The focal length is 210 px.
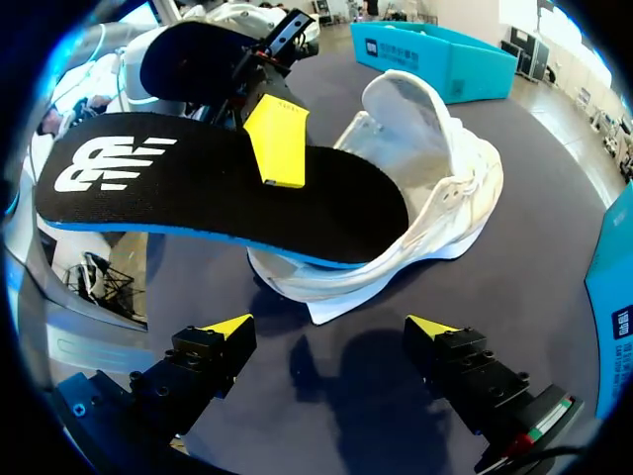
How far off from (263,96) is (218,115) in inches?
2.69

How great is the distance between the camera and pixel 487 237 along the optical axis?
0.622 feet

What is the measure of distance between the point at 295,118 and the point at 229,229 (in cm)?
5.7

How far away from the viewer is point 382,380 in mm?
156

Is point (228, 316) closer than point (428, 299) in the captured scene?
No

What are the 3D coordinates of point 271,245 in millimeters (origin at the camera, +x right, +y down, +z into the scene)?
(-22, 1, 76)

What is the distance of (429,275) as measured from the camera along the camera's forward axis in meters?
0.19

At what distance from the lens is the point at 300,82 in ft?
1.42

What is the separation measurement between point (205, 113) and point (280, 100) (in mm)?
90

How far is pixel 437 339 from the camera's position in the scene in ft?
0.24

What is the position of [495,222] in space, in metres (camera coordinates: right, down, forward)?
(0.200, -0.026, 0.194)

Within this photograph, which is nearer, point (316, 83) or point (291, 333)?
point (291, 333)

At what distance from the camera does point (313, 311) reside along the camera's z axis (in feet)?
0.58

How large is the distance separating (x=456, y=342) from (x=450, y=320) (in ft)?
0.41

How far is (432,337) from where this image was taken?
3.03 inches

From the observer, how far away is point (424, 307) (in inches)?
6.98

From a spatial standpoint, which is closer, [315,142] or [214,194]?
[214,194]

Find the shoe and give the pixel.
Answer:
(435, 188)
